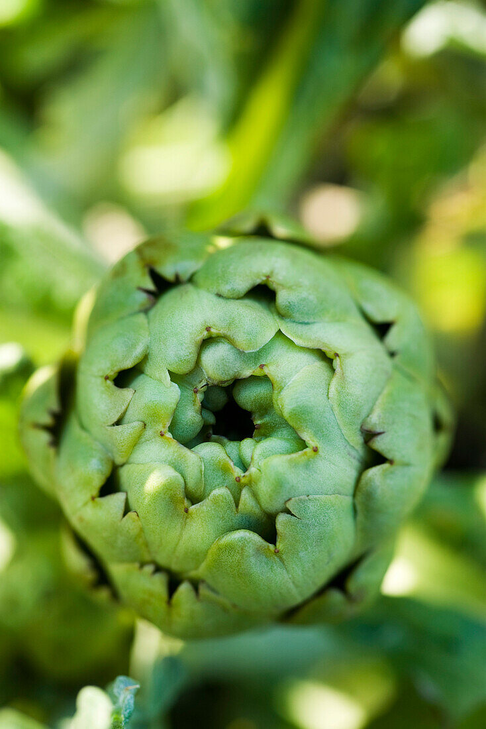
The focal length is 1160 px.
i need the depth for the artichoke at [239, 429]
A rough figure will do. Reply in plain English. Seen from the camera, the artichoke at [239, 429] lies at a depth of 28 centimeters.
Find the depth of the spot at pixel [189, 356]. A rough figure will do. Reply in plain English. The depth of the spot at pixel [189, 356] is 27 centimeters.
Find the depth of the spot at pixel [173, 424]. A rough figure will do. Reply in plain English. Along the camera's viewing axis, the spot at pixel [173, 424] is 27 centimeters out.
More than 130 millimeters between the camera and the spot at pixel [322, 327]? Yes
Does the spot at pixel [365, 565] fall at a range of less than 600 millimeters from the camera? Yes
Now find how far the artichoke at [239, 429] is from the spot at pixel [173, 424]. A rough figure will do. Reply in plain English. Measured in 3D, the distance from the spot at pixel [173, 424] to the artichoke at [239, 429] is 2 centimeters.
